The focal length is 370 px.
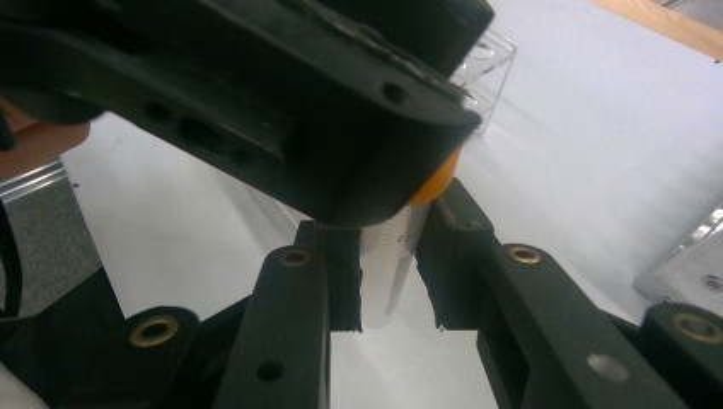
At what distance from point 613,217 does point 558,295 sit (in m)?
0.208

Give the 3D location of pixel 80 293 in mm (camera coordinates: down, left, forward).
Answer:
(77, 239, 314)

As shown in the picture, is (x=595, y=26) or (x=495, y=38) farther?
(x=595, y=26)

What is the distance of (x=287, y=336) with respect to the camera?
6.0cm

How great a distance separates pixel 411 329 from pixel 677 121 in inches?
10.69

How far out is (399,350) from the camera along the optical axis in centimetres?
19.0

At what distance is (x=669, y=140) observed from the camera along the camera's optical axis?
10.83 inches

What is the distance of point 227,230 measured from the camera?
0.757 feet

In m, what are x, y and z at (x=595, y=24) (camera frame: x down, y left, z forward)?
(-0.177, -0.231, 0.362)

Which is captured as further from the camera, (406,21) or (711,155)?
(711,155)

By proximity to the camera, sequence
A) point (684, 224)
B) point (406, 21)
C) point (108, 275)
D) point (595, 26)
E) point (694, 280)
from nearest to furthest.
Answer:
point (406, 21)
point (694, 280)
point (108, 275)
point (684, 224)
point (595, 26)

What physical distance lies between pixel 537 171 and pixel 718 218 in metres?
0.105

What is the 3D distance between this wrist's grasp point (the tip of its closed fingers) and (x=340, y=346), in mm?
105

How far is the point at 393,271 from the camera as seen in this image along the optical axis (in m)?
0.112

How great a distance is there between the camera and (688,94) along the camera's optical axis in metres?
0.305

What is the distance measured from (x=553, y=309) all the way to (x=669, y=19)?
50.6 centimetres

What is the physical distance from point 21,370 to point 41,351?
0.015 m

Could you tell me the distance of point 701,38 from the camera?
38.5 centimetres

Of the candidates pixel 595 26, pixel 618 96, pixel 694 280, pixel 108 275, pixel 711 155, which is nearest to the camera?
pixel 694 280

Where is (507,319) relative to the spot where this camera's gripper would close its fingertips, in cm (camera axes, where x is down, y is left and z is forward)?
(1.6, -2.0, -4.0)

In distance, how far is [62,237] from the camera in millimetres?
988

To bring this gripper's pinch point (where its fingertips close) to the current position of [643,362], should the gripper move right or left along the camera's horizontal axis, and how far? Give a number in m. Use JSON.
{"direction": "right", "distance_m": 0.033}

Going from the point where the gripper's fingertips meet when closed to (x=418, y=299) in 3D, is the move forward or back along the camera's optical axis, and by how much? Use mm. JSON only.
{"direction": "forward", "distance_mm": 93}

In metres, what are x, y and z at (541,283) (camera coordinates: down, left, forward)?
(0.016, -0.036, 0.073)

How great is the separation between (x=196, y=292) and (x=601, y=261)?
0.774ft

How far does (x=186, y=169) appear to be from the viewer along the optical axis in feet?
0.844

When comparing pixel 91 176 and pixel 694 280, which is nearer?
pixel 694 280
